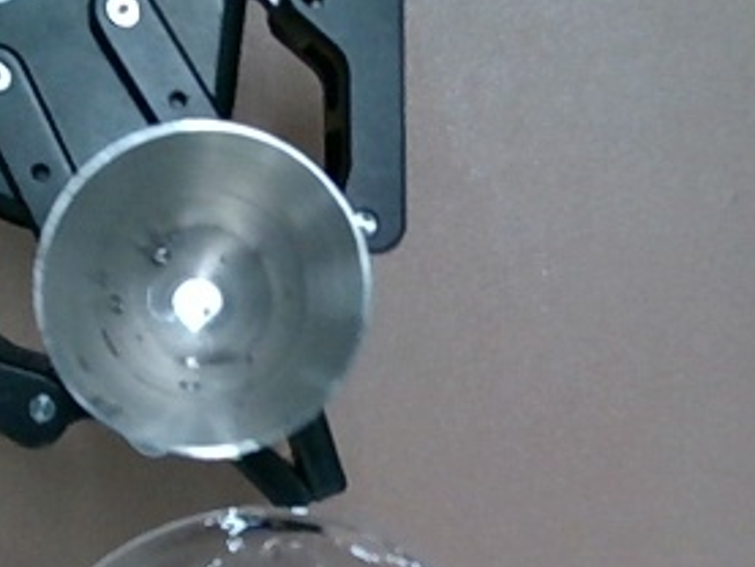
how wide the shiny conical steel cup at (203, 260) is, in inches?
My estimate is 1.7 in.
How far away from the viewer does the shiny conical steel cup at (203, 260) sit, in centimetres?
I'd estimate 14.3 cm.
